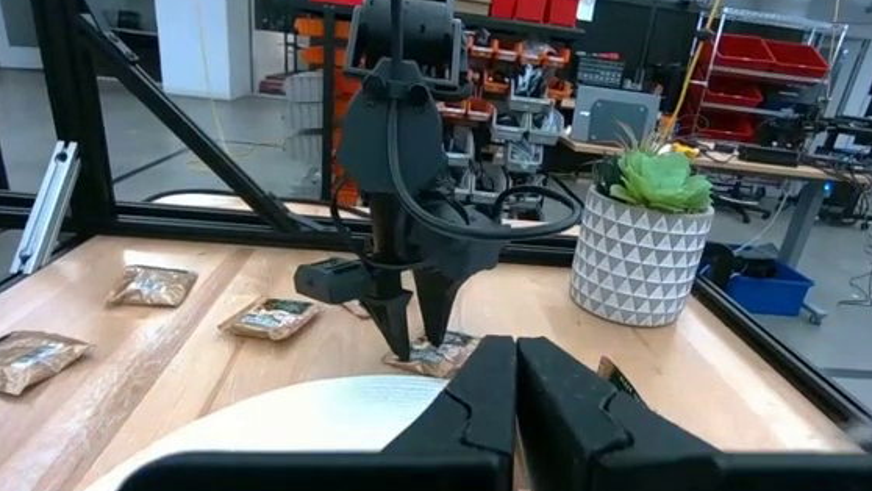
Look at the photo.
Determine whether the plant pot at [638, 257] is within 20 centimeters of the end-effector fingertips. Yes or no?
Answer: No
